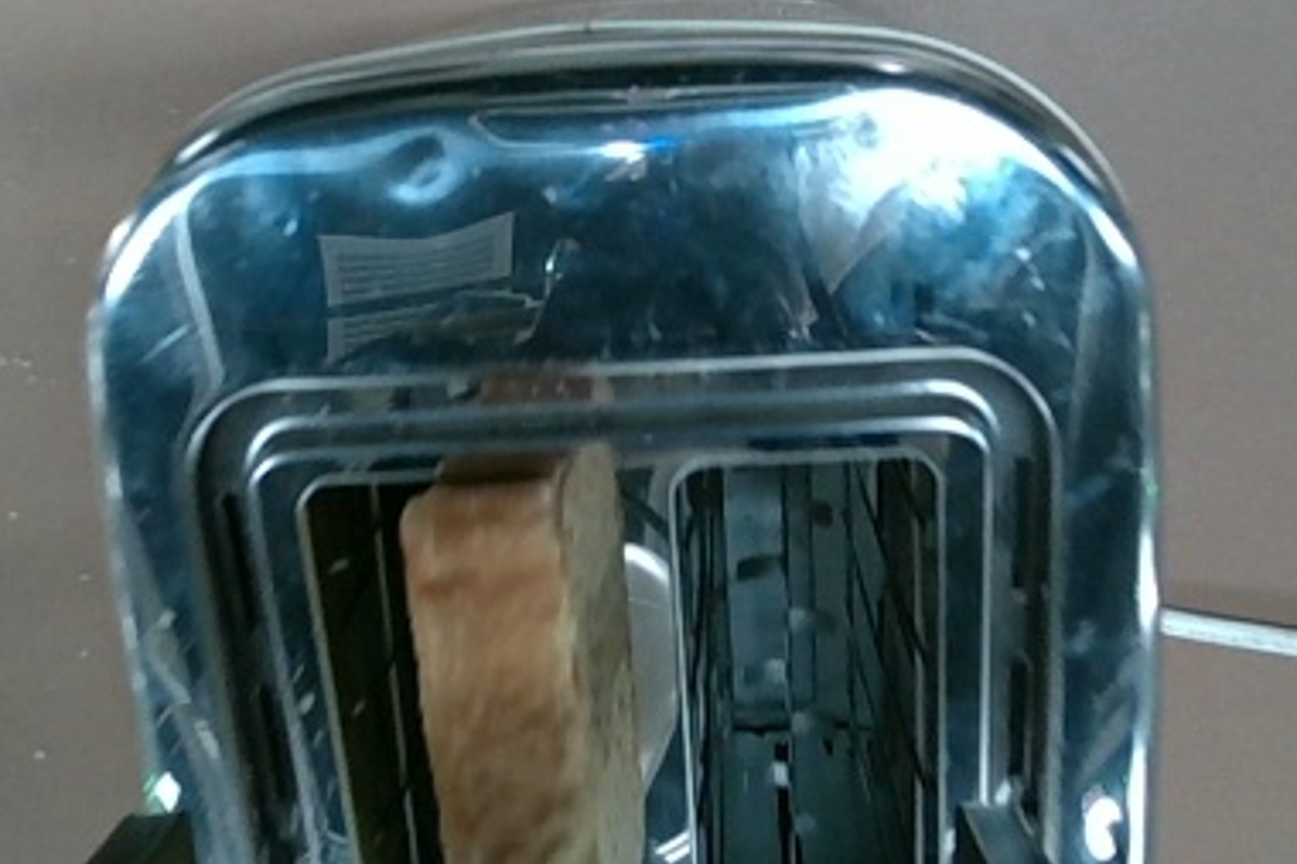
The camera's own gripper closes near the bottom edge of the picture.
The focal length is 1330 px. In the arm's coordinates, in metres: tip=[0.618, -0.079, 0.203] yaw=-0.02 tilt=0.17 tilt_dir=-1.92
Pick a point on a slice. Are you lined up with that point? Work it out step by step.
Slice: pixel (530, 793)
Where the gripper would land: (583, 798)
Offset right in the picture ≈ -0.007 m
Offset up in the picture ≈ 0.001 m
Picture right, in the arm's axes = (cos(yaw), sin(yaw)) = (cos(-0.02), sin(-0.02)) = (1.000, -0.020)
Picture up, in the arm's axes = (-sin(yaw), cos(yaw)) = (0.020, 1.000)
Move = offset right × picture right + offset up × picture up = -0.007 × (1.000, -0.020) + 0.001 × (0.020, 1.000) = (-0.007, 0.001) m
New position = tip + move = (0.618, -0.079) + (-0.007, 0.001) = (0.611, -0.078) m
Distance to move = √((-0.007)² + 0.001²) = 0.007 m
Lined up (within 0.02 m)? 0.007 < 0.02, so yes
